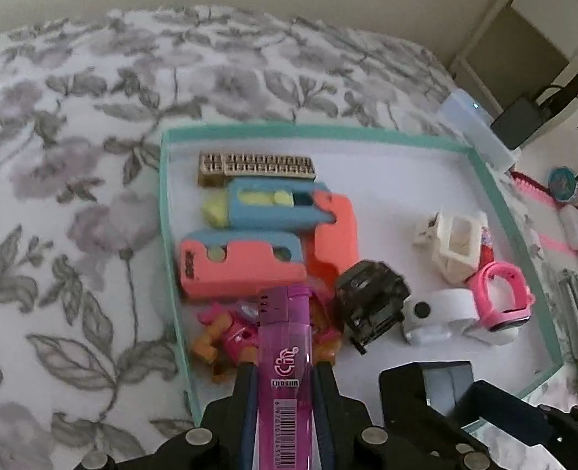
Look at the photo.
What's the camera's distance to the tray at column 492, row 183? Roughly is fine.
=> 11 in.
What's the camera's distance to the pink lighter at column 285, row 404? Roughly is fine.
=> 4 in.
What's the camera's distance to the bed at column 7, row 238? Roughly is fine.
=> 7 in.
What's the camera's distance to the point at column 114, row 321? Roughly is fine.
=> 7 in.
What's the camera's distance to the point at column 78, row 342? Roughly is fine.
=> 6 in.
What's the camera's distance to the point at column 23, row 313? Roughly is fine.
=> 6 in.
camera to the point at column 547, row 402 distance pls
Roughly is fine.
=> 9 in.
